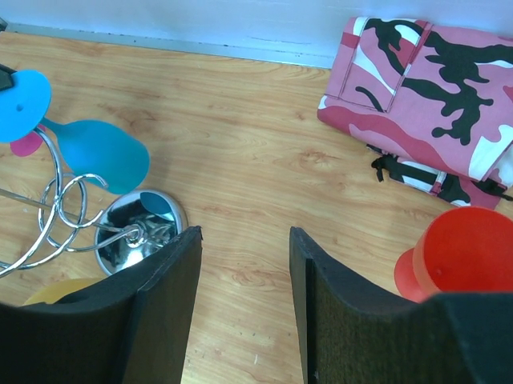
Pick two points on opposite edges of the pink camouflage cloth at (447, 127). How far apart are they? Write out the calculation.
True span ≈ 20.6 cm
Edge pixels: (431, 193), (472, 30)
Span in the image = √((472 - 431)² + (193 - 30)²) = 168 px
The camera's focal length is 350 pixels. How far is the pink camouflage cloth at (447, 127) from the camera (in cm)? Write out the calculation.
Distance = focal length × true span / span in the image = 350 × 20.6 / 168 = 42.9 cm
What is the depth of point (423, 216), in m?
0.44
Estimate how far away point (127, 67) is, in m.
0.63
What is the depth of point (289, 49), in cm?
57.6
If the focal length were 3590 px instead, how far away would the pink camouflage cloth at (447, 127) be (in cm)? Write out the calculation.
Distance = focal length × true span / span in the image = 3590 × 20.6 / 168 = 440.2 cm
